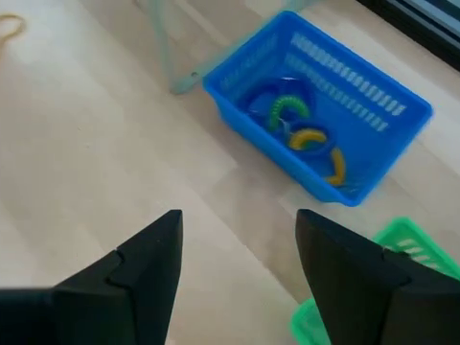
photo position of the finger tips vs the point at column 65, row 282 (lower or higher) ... higher
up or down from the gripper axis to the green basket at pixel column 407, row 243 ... down
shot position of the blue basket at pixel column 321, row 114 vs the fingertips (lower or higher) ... higher
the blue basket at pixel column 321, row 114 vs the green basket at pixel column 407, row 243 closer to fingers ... green basket
